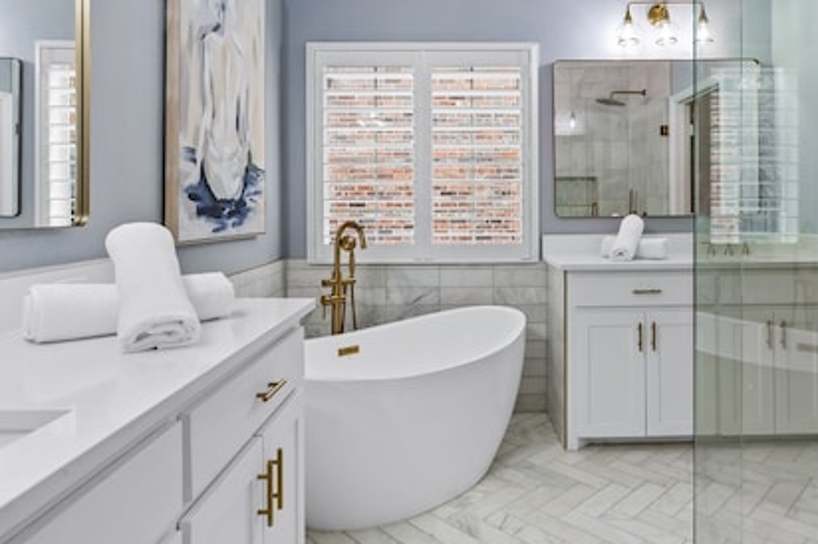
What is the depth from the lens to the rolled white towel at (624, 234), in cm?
293.0
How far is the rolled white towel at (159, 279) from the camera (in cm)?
110.2
